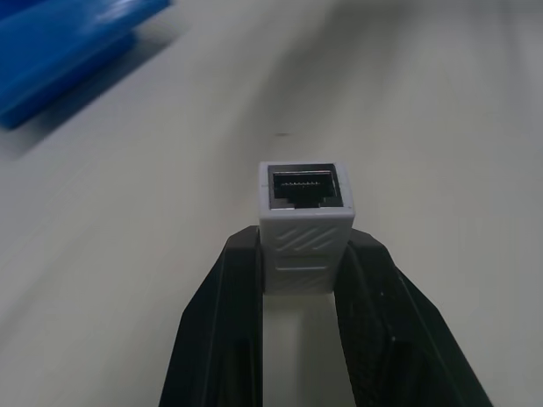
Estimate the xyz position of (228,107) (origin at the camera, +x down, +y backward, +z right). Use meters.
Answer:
(-0.052, -0.187, -0.023)

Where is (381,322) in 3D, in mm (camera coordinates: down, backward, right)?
(21, -62, 20)

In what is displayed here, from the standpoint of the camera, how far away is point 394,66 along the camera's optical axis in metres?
0.209

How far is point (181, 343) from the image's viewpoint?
2.40 inches

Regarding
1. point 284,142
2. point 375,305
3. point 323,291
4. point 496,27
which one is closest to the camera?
point 375,305

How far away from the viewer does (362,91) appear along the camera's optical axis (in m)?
0.194

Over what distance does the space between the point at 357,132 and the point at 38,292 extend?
5.91 inches

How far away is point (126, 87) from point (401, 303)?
19.4 centimetres

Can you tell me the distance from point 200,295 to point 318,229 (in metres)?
0.029

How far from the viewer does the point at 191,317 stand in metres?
0.065

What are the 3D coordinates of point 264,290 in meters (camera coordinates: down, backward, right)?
(0.024, -0.094, -0.002)

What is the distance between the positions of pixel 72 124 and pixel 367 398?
0.185 m

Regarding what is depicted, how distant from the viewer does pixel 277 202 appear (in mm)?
77

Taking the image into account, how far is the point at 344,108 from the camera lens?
18.5cm

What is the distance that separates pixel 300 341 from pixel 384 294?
0.041 m

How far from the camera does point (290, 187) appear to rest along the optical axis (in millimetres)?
80

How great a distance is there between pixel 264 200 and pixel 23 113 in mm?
163

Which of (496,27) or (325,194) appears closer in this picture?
(325,194)

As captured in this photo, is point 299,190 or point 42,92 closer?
point 299,190

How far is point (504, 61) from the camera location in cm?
21.6

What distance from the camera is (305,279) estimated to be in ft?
0.296

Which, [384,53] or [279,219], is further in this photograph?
[384,53]

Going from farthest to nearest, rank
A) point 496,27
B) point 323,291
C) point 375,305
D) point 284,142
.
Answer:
1. point 496,27
2. point 284,142
3. point 323,291
4. point 375,305
